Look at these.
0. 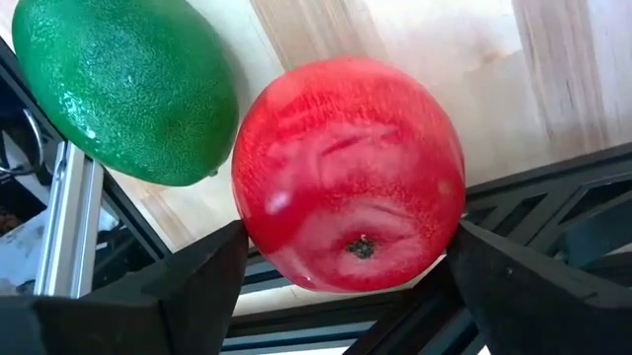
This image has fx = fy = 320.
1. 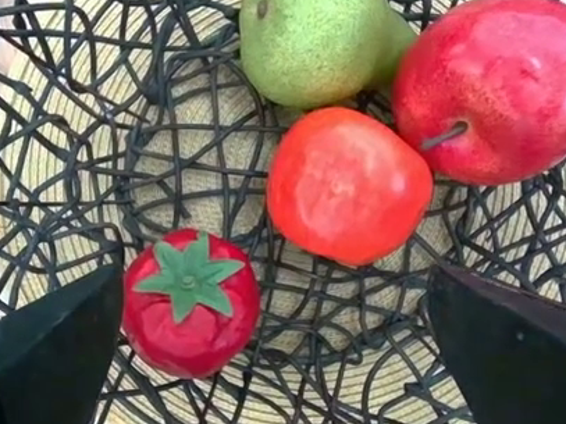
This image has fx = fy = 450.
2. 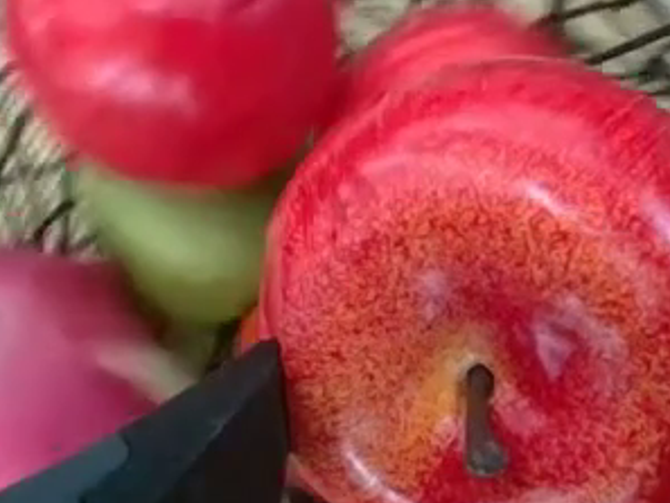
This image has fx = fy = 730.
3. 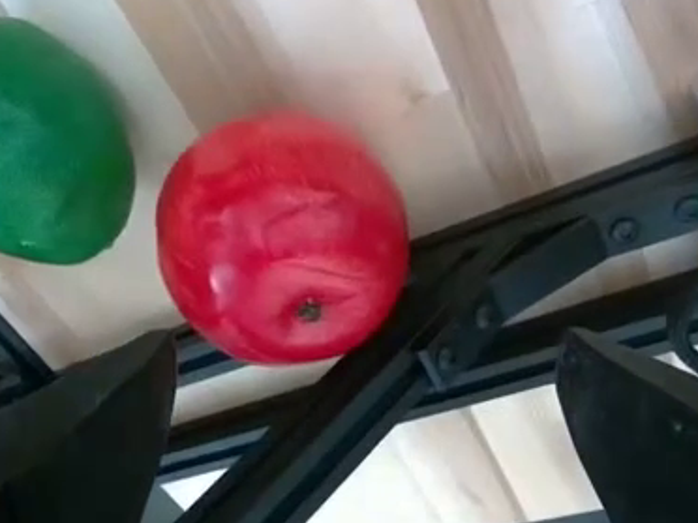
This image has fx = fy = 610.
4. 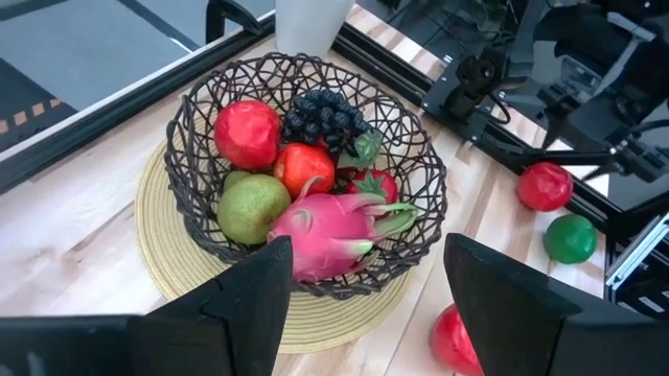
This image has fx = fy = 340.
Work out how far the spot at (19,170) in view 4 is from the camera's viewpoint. 36.5 centimeters
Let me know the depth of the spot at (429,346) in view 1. 25.4 centimeters
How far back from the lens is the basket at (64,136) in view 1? 21.7 centimeters
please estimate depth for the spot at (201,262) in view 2 22.5 centimeters
